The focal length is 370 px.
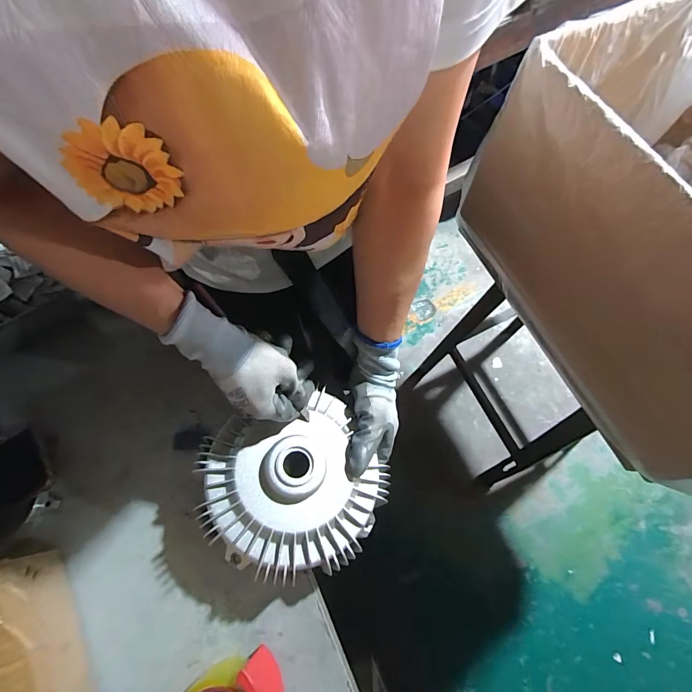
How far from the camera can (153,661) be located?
0.36 metres

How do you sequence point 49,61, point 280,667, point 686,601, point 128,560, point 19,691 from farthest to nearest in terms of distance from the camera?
point 686,601
point 128,560
point 280,667
point 19,691
point 49,61

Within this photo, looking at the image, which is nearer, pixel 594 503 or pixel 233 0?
pixel 233 0

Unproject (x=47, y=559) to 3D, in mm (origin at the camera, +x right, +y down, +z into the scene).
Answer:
(-311, 222, 381)

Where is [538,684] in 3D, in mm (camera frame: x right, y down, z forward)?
(476, 837, 907)

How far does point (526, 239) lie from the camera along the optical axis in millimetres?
428

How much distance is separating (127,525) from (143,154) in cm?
42.2

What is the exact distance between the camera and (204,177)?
0.15m

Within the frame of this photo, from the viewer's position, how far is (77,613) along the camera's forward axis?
0.38 metres

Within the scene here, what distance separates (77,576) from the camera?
39.4cm

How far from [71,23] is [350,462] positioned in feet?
1.15

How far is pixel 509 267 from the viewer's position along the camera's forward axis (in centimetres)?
47.9

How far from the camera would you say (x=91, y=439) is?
1.455ft

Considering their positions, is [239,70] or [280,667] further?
[280,667]

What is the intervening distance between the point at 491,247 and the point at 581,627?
1.06 m

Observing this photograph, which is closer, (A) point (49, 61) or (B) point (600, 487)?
(A) point (49, 61)

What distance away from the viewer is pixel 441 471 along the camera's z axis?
3.610 ft

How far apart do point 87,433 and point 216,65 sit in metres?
0.47

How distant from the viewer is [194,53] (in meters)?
0.12

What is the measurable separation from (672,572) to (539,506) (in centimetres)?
36.2

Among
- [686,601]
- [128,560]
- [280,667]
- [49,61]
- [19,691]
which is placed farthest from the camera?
[686,601]

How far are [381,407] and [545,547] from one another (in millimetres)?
958

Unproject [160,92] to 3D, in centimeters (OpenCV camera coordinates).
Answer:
(-6.3, -8.6, 12.5)
